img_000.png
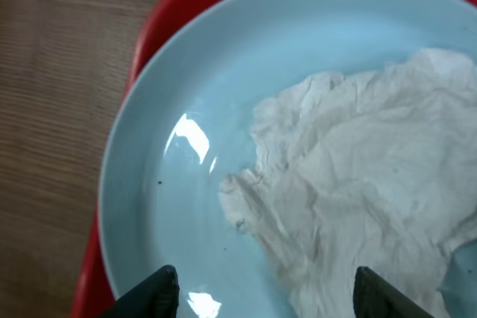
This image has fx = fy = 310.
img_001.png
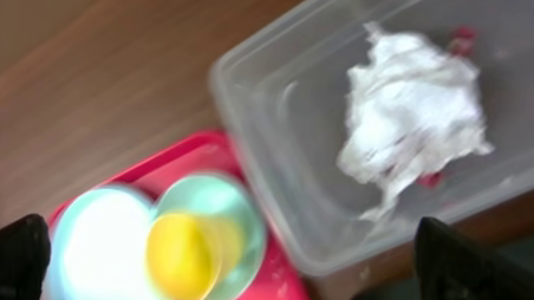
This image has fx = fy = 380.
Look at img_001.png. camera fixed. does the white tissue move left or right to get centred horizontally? left
